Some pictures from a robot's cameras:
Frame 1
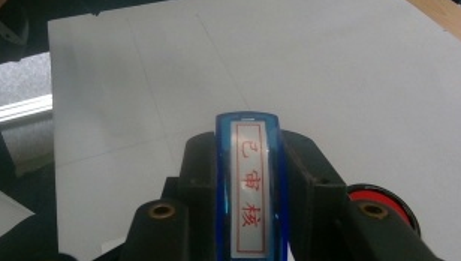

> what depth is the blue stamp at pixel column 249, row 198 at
84 mm
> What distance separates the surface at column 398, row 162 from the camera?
307 mm
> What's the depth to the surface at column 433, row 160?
308 mm
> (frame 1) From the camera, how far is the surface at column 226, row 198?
84 mm
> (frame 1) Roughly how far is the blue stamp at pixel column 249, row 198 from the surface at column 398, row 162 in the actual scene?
270 mm
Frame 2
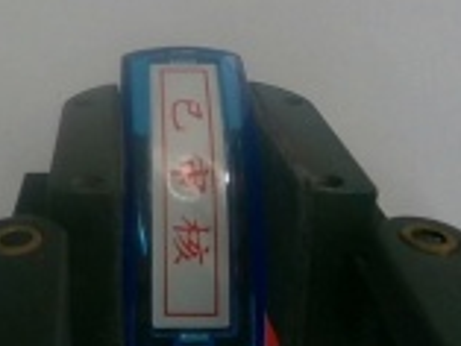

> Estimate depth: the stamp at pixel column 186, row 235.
86 mm
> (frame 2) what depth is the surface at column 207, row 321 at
86 mm
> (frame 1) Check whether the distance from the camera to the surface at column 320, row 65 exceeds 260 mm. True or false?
true
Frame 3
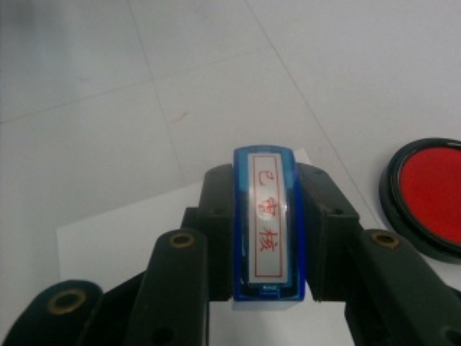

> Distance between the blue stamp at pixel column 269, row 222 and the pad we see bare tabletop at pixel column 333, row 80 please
164 mm
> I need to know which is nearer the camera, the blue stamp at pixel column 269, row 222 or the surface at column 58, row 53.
the blue stamp at pixel column 269, row 222
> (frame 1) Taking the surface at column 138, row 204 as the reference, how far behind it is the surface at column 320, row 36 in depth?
154 mm
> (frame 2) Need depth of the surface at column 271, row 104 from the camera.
96 mm
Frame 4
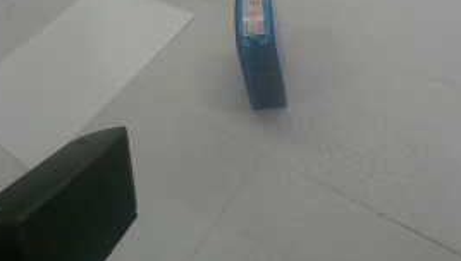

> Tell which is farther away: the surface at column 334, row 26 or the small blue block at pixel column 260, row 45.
the surface at column 334, row 26
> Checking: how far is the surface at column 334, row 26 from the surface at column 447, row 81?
83 mm
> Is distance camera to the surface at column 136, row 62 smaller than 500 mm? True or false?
true
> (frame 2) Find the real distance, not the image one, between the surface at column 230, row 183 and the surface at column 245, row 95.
14 mm
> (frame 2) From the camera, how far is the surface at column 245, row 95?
93 mm
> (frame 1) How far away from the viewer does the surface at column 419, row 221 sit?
269 mm
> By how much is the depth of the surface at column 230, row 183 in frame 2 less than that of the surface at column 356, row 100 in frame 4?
123 mm
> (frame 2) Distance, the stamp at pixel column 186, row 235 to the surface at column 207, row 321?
11 mm
